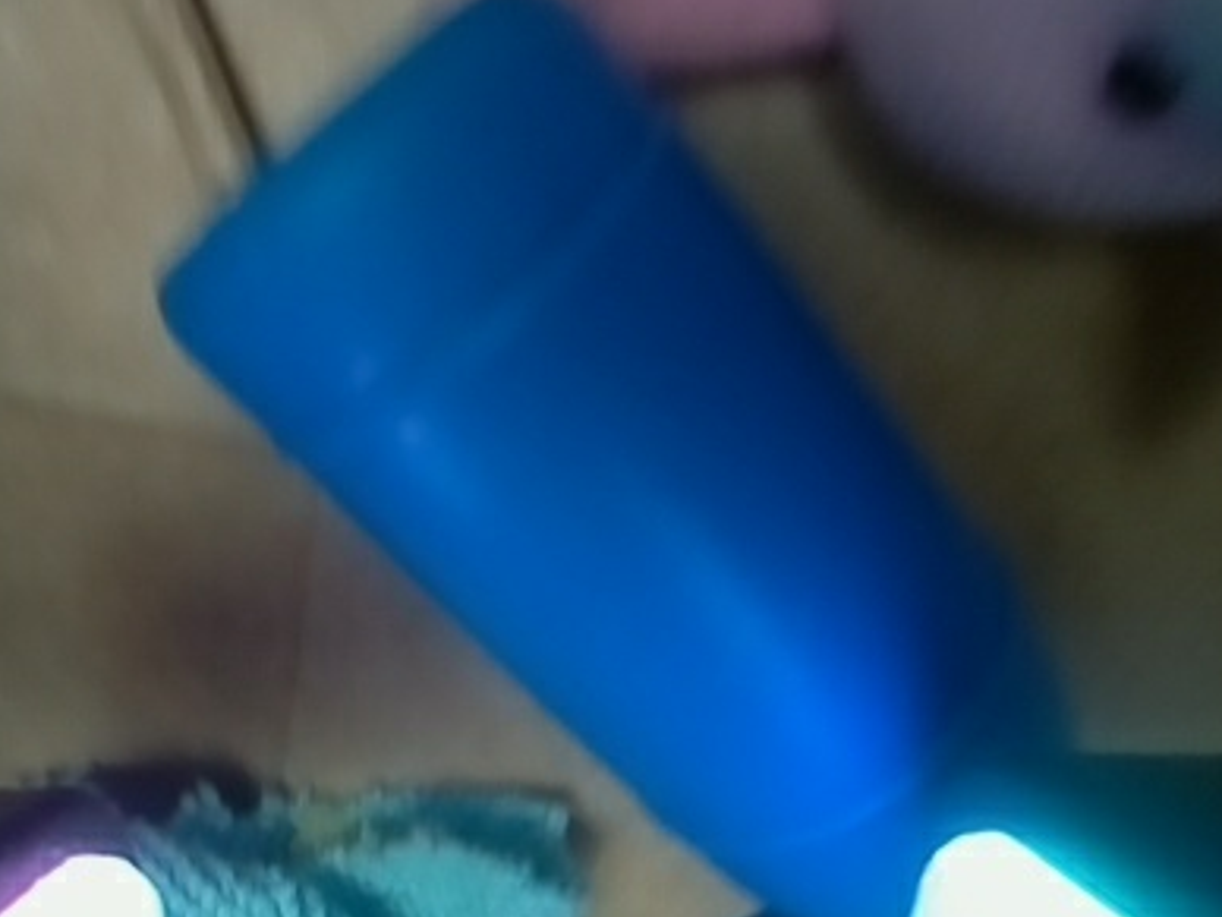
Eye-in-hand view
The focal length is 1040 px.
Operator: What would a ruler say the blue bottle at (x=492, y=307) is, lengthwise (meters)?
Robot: I'd guess 0.056 m.
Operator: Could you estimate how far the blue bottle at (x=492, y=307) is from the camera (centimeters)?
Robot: Close to 5.8 cm.
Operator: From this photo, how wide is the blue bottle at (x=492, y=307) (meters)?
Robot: About 0.031 m across.
